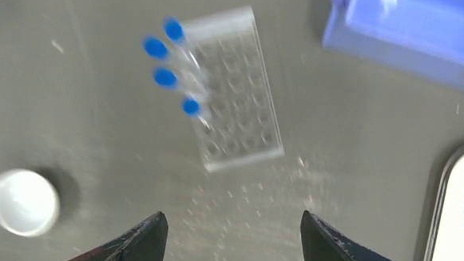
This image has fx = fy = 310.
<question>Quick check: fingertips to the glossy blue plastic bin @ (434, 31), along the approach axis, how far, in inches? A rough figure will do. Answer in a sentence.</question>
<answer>In the pointing direction, the distance still to close between the jaws and the glossy blue plastic bin @ (434, 31) is 9 in.</answer>
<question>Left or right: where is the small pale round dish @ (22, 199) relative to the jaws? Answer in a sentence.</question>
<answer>With respect to the fingers, the small pale round dish @ (22, 199) is located on the left.</answer>
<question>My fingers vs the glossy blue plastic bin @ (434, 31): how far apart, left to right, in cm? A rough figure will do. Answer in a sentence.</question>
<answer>The arm's lateral step to align the jaws with the glossy blue plastic bin @ (434, 31) is 20 cm to the right.</answer>
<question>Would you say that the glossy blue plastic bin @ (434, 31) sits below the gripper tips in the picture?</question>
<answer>No.</answer>
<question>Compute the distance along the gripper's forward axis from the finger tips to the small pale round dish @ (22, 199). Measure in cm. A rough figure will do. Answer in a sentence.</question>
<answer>Projected onto the approach axis, the distance from the fingertips to the small pale round dish @ (22, 199) comes to 11 cm.</answer>
